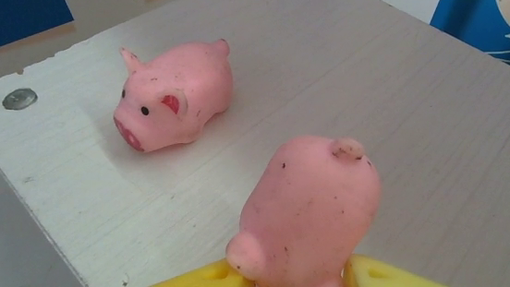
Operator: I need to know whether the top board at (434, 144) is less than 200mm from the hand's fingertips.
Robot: yes
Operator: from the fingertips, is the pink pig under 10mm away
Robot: no
